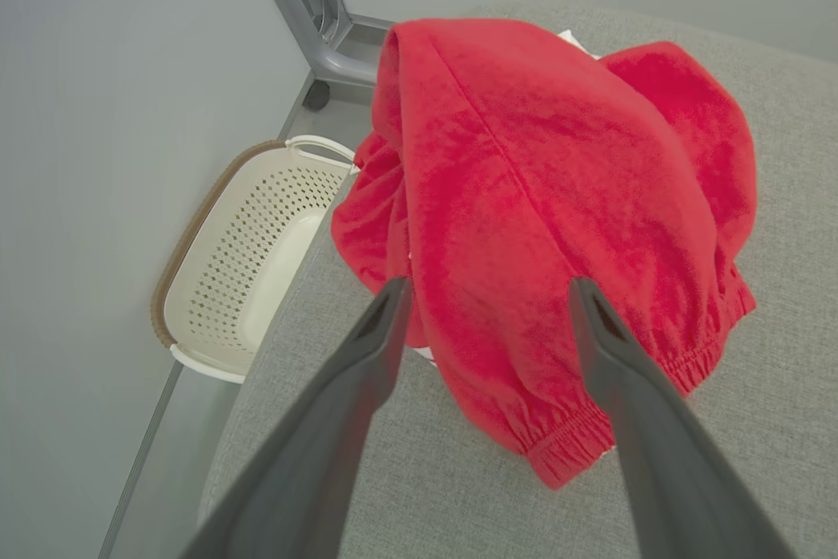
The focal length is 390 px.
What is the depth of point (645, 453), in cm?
6.4
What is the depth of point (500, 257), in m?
0.148
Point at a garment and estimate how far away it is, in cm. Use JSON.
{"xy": [557, 165], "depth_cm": 14.5}
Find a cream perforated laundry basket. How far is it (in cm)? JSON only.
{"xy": [237, 257], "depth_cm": 54.8}
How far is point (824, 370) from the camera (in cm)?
20.5
